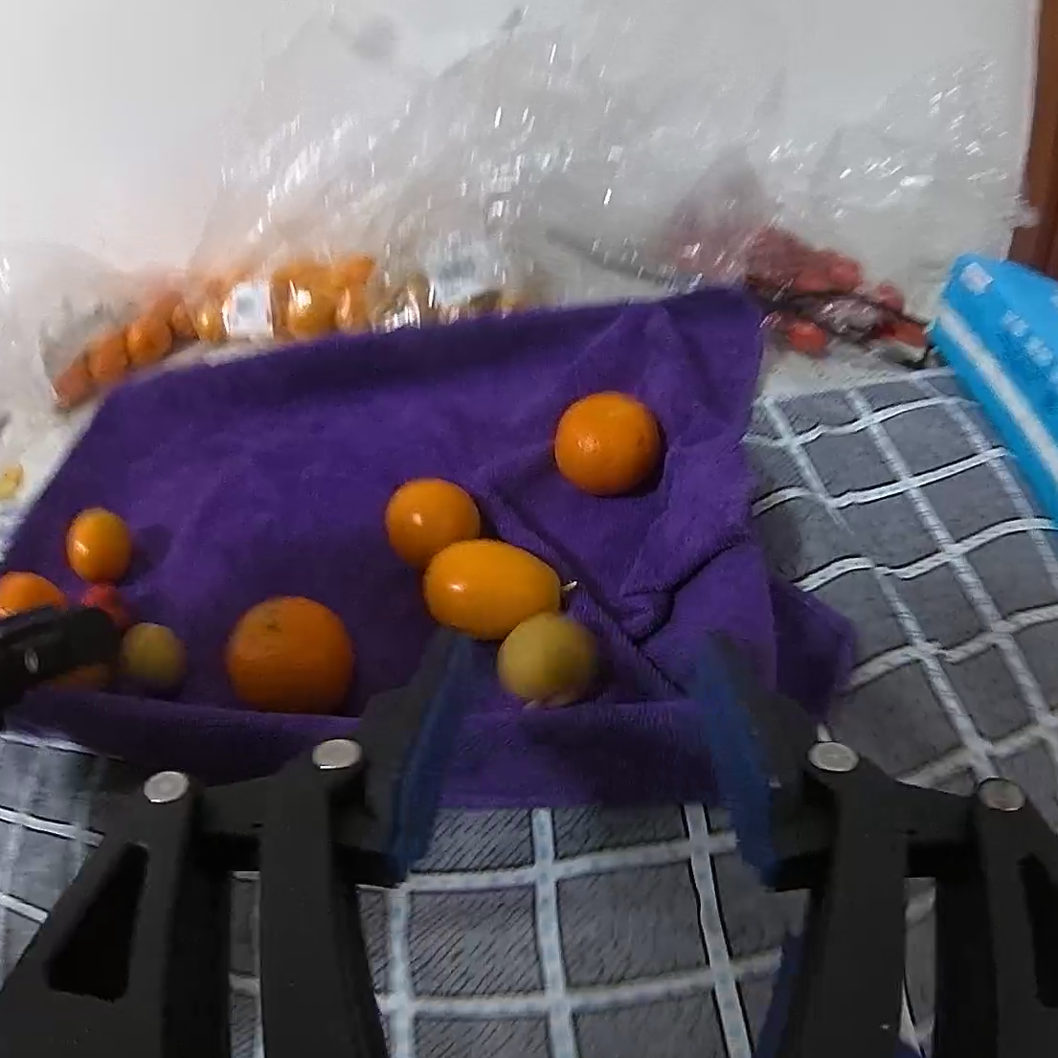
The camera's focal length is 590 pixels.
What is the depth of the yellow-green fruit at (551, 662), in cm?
16.4
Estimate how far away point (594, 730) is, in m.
0.131
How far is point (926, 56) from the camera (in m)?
0.310
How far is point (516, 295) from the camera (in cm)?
32.4
